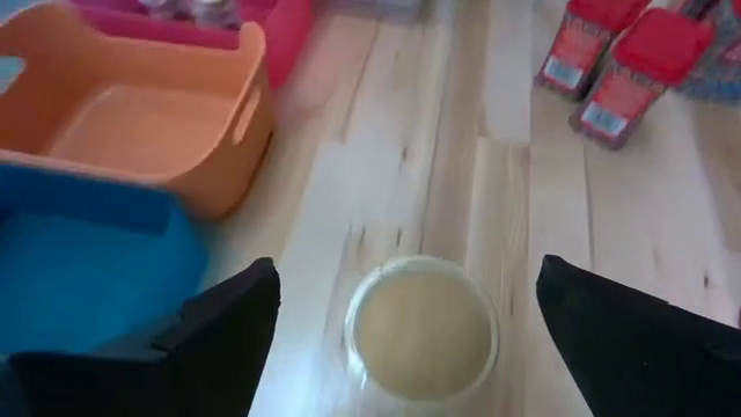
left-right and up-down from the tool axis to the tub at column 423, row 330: Right 0.3 inches, down 1.3 inches.
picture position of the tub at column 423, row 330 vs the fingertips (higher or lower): Lower.
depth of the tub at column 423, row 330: 5.5 inches.
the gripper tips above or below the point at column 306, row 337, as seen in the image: Above.
